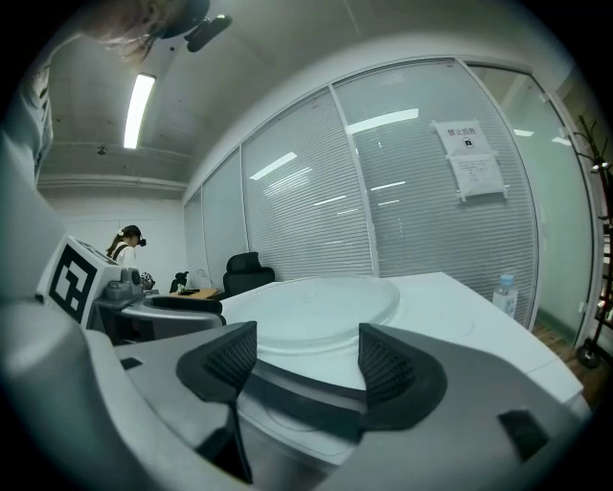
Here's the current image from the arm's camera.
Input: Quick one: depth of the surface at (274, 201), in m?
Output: 1.12m
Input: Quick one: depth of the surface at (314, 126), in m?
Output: 0.87m
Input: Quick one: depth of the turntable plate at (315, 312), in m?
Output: 0.19m
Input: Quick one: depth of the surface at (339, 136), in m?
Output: 0.79m
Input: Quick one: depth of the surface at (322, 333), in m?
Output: 0.14m
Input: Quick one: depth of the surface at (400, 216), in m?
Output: 0.68m
